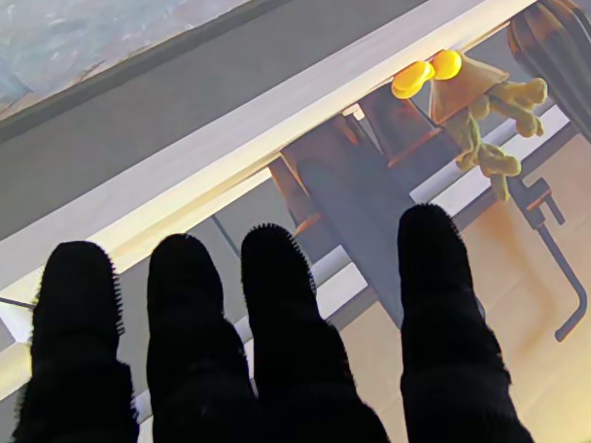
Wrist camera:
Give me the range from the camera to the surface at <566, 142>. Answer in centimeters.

57.7

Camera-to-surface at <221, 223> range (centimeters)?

46.1

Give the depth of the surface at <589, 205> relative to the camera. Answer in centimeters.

57.5

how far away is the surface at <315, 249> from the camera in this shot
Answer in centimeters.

48.0

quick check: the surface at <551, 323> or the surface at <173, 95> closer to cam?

surface at <173, 95>

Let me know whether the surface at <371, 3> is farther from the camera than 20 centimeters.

yes

